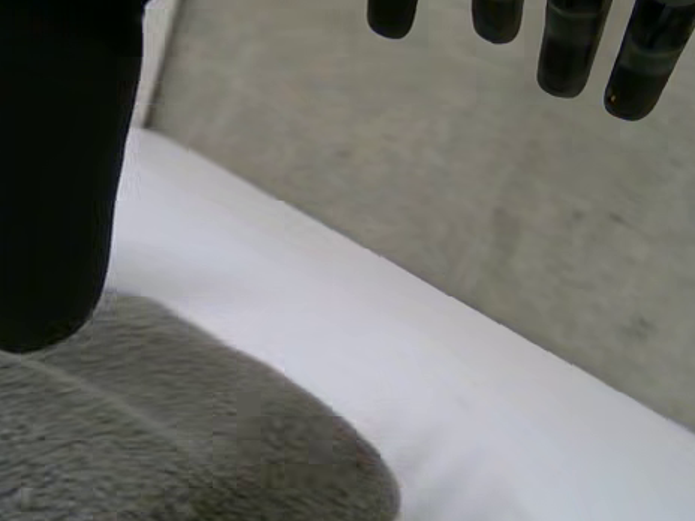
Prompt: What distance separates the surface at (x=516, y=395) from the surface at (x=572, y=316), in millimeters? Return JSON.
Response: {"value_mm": 174}

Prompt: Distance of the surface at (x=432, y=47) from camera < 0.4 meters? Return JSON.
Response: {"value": false}

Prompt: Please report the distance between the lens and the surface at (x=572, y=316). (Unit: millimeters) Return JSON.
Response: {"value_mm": 653}

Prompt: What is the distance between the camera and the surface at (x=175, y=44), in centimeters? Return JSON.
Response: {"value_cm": 93}

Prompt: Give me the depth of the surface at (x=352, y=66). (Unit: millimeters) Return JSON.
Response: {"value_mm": 773}

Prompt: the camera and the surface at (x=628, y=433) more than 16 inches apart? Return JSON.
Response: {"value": true}

